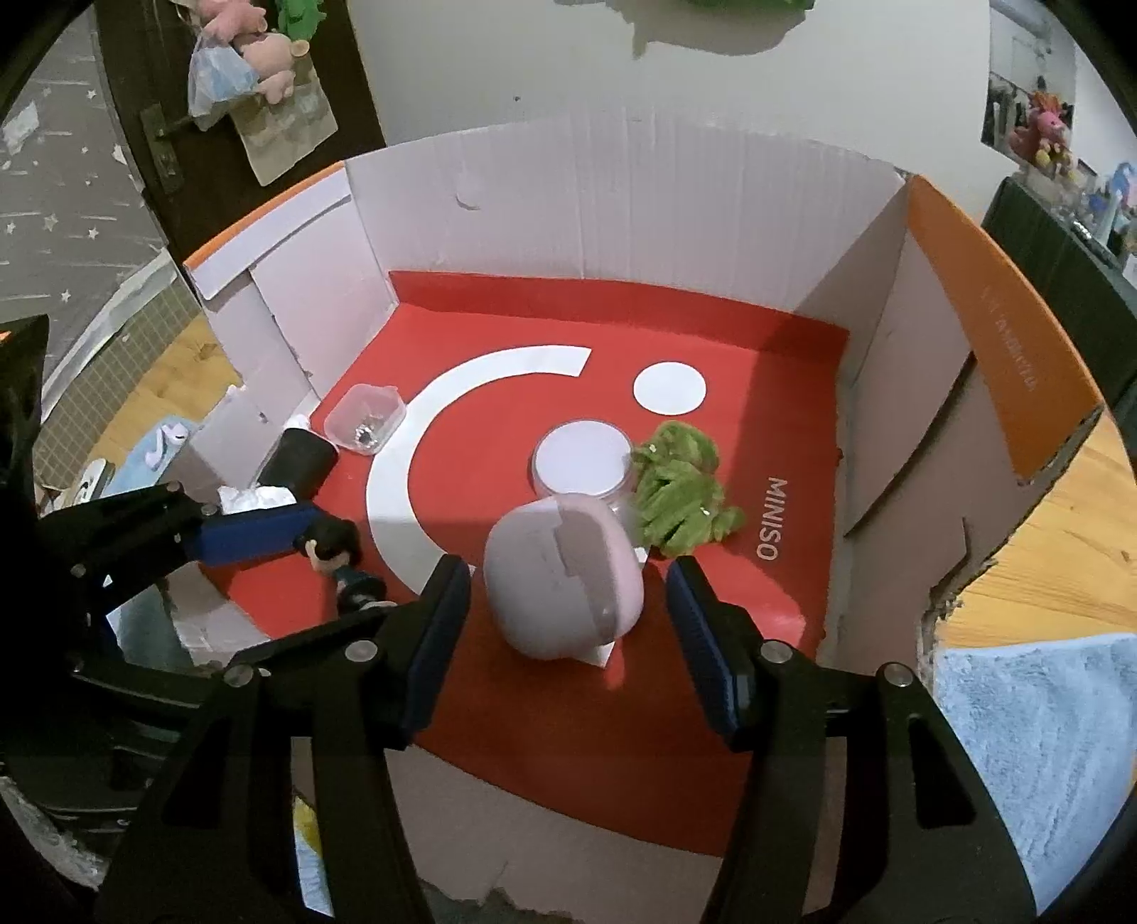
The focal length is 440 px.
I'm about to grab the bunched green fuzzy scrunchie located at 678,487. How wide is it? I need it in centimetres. 2.9
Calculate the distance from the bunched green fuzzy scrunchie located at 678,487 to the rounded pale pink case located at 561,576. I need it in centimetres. 4.3
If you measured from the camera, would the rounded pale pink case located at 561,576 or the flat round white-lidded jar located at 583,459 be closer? rounded pale pink case
